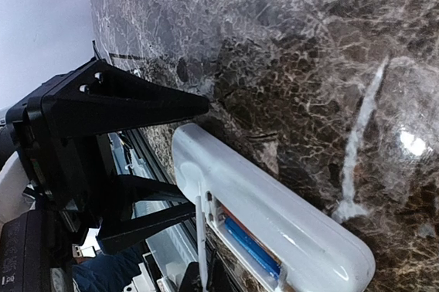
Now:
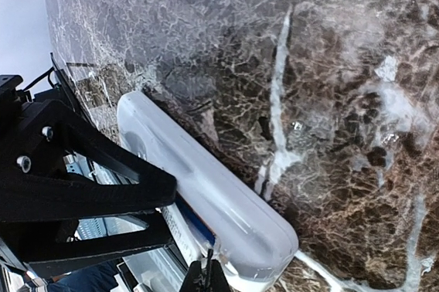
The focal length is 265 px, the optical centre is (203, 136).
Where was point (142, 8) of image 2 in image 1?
[202, 18]
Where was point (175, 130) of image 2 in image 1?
[232, 156]
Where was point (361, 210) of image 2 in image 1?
[415, 271]
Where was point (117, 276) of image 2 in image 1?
[141, 264]
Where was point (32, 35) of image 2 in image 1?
[74, 22]
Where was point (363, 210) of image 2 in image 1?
[418, 272]
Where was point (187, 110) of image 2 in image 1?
[247, 135]
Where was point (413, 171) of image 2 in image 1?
out of view
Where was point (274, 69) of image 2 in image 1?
[356, 120]
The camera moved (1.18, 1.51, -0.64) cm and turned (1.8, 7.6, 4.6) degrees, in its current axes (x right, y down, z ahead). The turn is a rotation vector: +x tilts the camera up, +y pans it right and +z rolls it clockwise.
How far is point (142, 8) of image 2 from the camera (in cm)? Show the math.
Match in image 1: (202, 18)
Lens distortion: too large to triangulate
Estimated depth ≈ 12.9 cm
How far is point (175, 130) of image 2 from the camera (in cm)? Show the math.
Match in image 1: (232, 156)
Lens distortion: small
Without the rotation = (232, 156) rotated by (-1.8, -7.6, -4.6) degrees = (199, 163)
Disparity in y = 163 - 130 = 33 px
Pixels from centre = 163 - 136 = 27 px
Depth = (focal length * move down - pixels from centre * move ahead) / disparity = (265 * 1.51 - 27 * (-0.64)) / 33 = (400.15 - (-17.28)) / 33 = 417.43 / 33 = 12.6 cm
